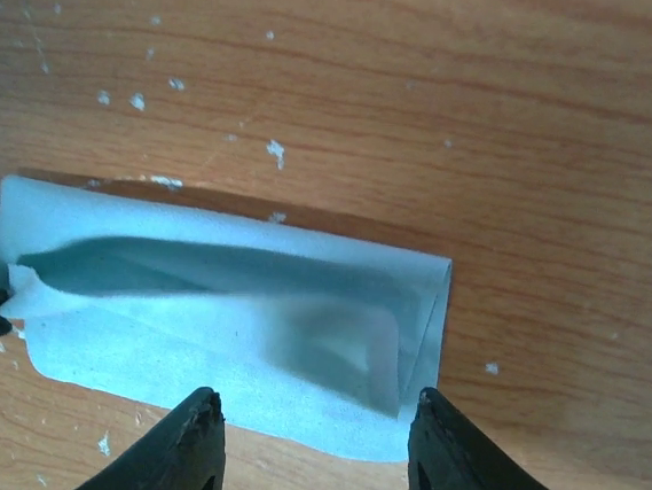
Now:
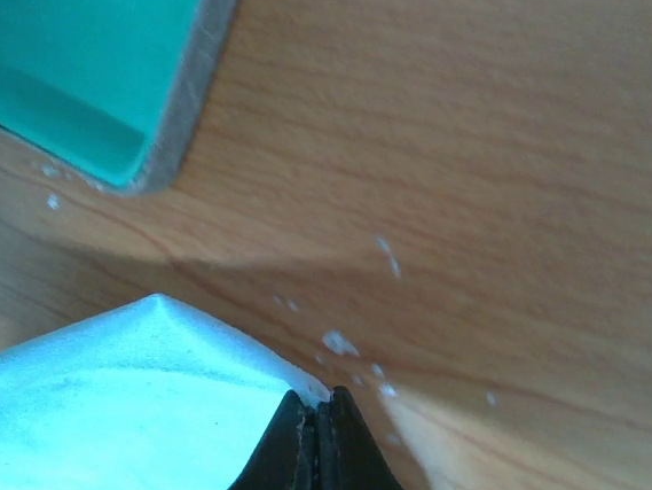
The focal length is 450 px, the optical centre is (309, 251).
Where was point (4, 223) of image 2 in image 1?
out of view
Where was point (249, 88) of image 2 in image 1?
out of view
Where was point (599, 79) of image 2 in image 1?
out of view
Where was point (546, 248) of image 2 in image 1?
out of view
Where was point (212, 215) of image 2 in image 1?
out of view
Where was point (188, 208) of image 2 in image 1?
out of view
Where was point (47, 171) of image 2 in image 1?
out of view
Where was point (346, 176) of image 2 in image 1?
out of view
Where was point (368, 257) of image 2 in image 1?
out of view
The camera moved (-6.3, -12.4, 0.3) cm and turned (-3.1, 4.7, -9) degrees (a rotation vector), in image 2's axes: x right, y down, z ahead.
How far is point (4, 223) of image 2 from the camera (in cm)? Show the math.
In image 1: out of view, so can't triangulate
Depth by eye ~ 13.7 cm
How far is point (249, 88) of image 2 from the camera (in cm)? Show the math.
In image 1: out of view, so can't triangulate
Depth by eye ~ 11.1 cm
